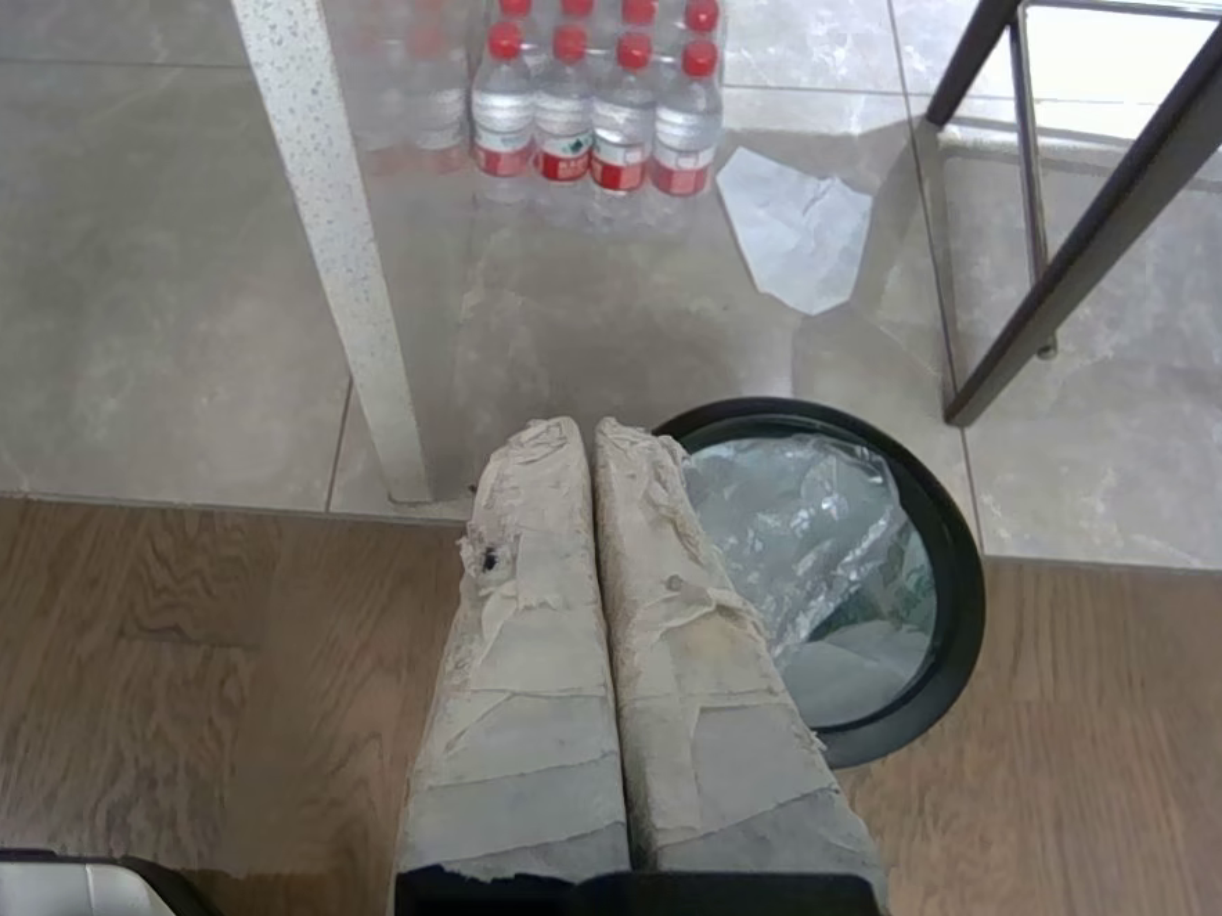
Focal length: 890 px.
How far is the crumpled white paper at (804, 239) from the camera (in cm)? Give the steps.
Real span ≈ 15.8 cm
Edges: (726, 215), (861, 258)
Span in the image = √((861 - 726)² + (258 - 215)²) = 142 px
Depth = focal length · real span / span in the image = 890 · 15.8 / 142 = 99.0 cm
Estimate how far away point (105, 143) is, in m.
1.082
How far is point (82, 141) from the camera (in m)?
1.083
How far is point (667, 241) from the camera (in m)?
1.007
